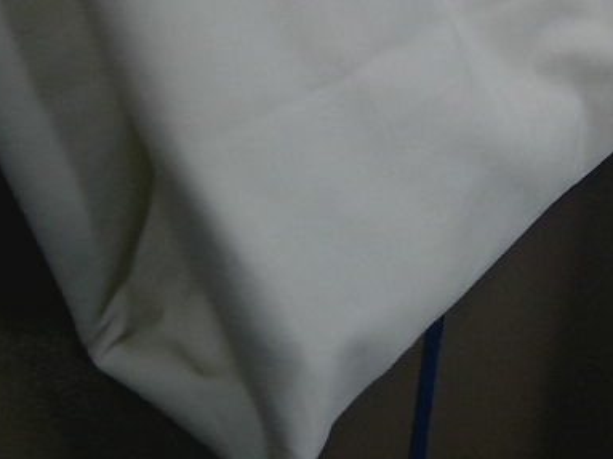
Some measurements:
Question: What's the distance to the point at 66,287 from the camera position? A rough figure will do. Write numbers in words.
Answer: Seven inches.

Question: how far away is the point at 194,440 from the camera in this shot
A rough figure will do. Write numbers in words.
Answer: Eight inches.

Question: Who's farther from the camera here, the point at 488,363 or the point at 64,299?
Answer: The point at 488,363.

Question: How far does the camera sit from the point at 4,253? A rough figure will do. Write numbers in words.
Answer: Seven inches.

